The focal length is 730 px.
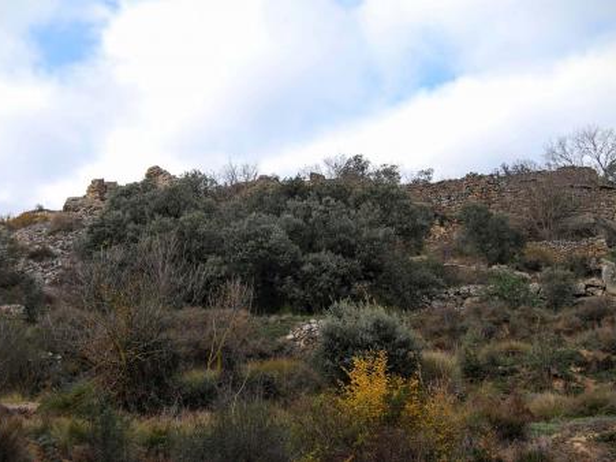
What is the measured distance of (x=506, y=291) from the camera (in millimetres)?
18603

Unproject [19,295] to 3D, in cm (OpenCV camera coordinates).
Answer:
(-781, 176, 1944)

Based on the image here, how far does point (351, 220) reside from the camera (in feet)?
67.2

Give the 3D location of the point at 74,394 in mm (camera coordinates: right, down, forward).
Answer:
(-4008, 2801, 12342)

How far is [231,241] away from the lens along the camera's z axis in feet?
63.2

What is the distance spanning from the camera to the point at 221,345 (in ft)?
47.9

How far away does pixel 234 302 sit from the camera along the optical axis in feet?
52.3

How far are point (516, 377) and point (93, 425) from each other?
8107mm

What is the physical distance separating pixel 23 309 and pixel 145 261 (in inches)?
168

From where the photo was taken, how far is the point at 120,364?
13266 mm

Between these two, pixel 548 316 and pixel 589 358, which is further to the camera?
pixel 548 316

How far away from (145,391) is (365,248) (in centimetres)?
804

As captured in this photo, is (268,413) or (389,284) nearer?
(268,413)

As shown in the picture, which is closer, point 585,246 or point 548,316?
point 548,316

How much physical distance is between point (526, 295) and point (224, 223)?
28.6ft

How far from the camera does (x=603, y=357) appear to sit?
14508 mm

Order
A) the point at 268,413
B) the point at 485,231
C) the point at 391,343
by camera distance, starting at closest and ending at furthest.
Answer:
the point at 268,413, the point at 391,343, the point at 485,231

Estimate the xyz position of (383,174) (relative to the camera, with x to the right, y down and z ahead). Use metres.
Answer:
(3.11, -2.35, 30.19)

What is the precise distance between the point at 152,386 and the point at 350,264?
6.89 m

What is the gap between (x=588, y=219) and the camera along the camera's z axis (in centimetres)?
2691

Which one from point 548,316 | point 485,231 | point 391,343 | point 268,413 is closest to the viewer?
point 268,413

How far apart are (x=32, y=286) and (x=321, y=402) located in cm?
1226

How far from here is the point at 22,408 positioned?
11.7 m
